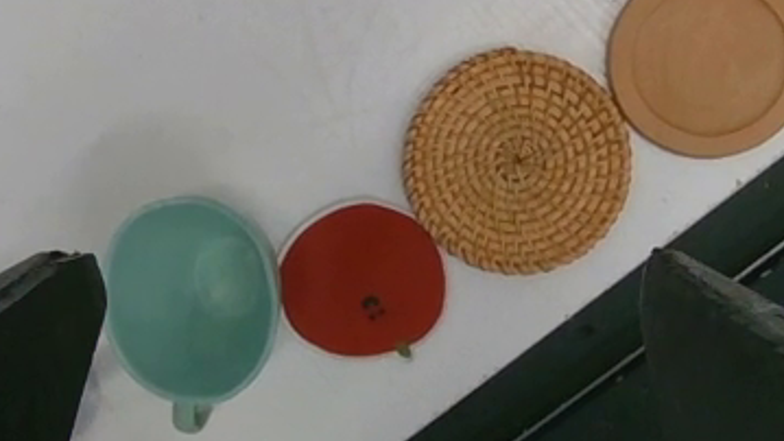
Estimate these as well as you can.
narrower than 20 centimetres, the red coaster near 365,280? (yes/no) yes
The woven coaster near 520,162 width in cm? Digits only. 10.7
How much distance lies between the woven coaster near 520,162 and the tan coaster near 713,57, point to point in cm? Digits only. 10.0
What is the direct line distance between the red coaster near 365,280 and the mint cup near 191,300 in cm? Digits only. 9.0
